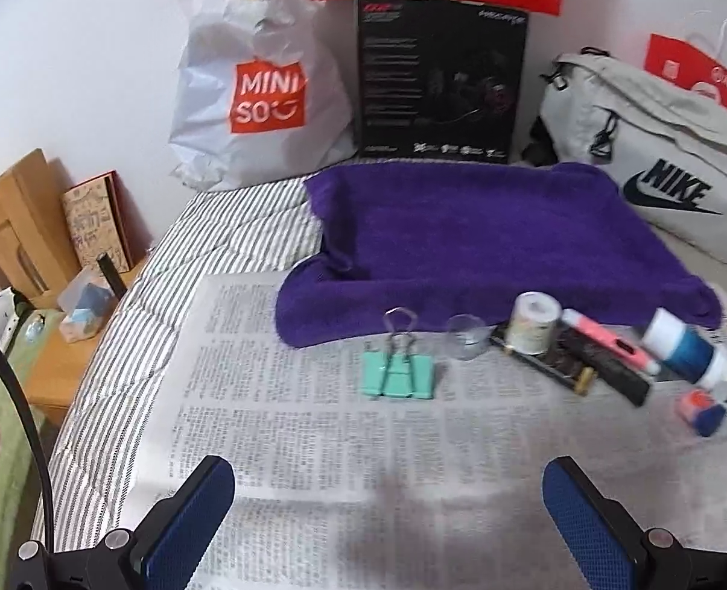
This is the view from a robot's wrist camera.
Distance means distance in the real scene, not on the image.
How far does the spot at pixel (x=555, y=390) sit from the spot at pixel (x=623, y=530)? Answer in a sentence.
That's roughly 6.8 inches.
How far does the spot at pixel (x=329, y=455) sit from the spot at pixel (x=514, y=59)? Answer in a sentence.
That's roughly 19.0 inches.
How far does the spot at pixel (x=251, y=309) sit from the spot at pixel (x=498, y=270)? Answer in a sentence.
That's roughly 8.0 inches.
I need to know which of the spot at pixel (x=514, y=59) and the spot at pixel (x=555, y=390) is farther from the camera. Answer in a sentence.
The spot at pixel (x=514, y=59) lies farther out.
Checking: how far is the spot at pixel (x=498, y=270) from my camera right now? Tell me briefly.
Depth: 11.7 inches.
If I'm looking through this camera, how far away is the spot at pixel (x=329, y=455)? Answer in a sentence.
The camera is 7.5 inches from the spot at pixel (x=329, y=455).
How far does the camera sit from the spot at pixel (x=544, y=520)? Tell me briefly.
5.8 inches, roughly.
